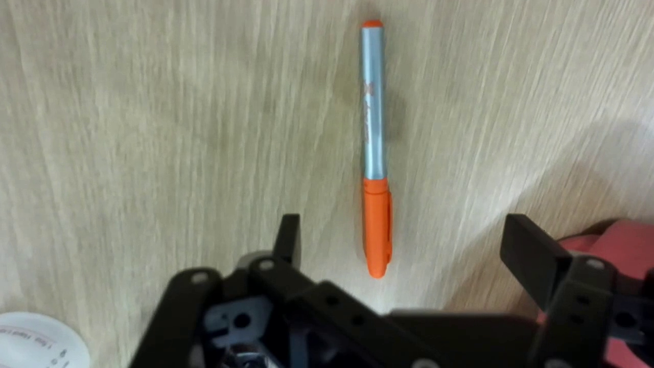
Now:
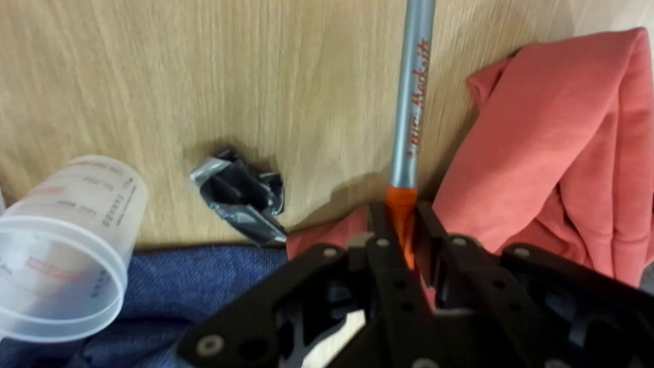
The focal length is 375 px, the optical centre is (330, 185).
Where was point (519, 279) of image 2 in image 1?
on the gripper
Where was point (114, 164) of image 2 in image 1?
[47, 327]
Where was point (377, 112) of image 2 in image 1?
[403, 284]
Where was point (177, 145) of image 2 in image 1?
[134, 307]
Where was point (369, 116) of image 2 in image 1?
[392, 289]
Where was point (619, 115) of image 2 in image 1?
out of view
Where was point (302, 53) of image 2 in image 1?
[308, 212]
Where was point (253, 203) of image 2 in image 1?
out of view
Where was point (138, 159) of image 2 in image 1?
[82, 319]
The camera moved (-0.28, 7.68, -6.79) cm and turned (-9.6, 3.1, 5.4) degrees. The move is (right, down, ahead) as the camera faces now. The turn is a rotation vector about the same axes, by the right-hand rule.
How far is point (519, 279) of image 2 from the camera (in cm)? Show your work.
Same point in image 1: it moves with the camera, so can't triangulate
Depth by eye ≈ 11.5 cm
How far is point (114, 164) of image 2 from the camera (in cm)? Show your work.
Same point in image 1: (47, 327)
Lens distortion: small
With the camera's turn undone = (47, 327) rotated by (9.6, -3.1, -5.4) degrees = (42, 289)
Shift in y = 289 − 164 = 125 px
Pixels from centre = 289 − 185 = 104 px
Depth = (focal length × move down − pixels from centre × move ahead) / shift = (375 × 7.68 − 104 × (-6.79)) / 125 = (2880 − (-706.16)) / 125 = 3586.16 / 125 = 28.7 cm
